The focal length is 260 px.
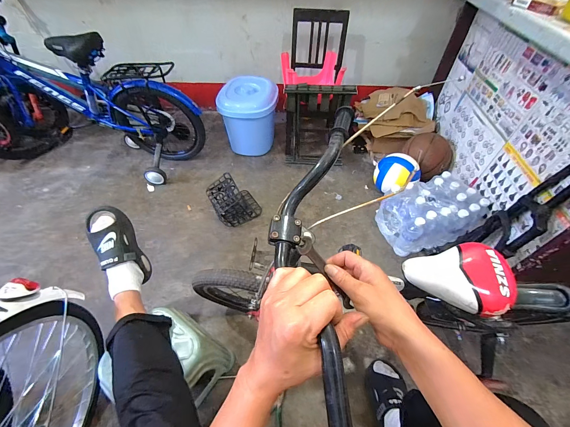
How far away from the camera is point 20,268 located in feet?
3.566

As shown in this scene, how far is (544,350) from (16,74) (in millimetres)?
2369

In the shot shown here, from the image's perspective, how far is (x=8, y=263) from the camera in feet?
3.618

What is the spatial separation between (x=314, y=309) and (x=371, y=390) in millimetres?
715

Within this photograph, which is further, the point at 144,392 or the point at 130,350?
the point at 130,350

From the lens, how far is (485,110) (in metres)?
1.090

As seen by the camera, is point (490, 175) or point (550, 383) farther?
point (490, 175)

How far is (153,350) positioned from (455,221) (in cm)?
110.9

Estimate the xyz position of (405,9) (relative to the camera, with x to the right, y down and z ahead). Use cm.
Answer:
(61.7, -104.9, 133.3)

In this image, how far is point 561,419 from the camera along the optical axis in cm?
74.1

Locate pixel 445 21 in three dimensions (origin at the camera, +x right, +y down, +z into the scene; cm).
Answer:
(82.1, -98.3, 133.1)

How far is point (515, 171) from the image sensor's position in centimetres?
93.3

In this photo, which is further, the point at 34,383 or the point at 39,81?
the point at 39,81

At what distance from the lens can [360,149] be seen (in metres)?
1.568

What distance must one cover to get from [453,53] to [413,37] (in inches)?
9.68

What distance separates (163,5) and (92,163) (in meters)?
0.963

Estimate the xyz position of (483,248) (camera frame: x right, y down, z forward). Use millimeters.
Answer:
(380, 68, 498)

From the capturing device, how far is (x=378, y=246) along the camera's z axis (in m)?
1.139

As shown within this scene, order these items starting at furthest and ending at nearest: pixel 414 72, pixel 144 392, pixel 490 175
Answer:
1. pixel 414 72
2. pixel 490 175
3. pixel 144 392

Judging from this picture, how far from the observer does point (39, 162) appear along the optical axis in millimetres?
1560

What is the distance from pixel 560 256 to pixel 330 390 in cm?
107.4

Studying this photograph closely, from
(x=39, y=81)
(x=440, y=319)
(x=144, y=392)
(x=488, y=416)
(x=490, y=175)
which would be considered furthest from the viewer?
(x=39, y=81)

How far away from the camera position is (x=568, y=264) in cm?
86.3
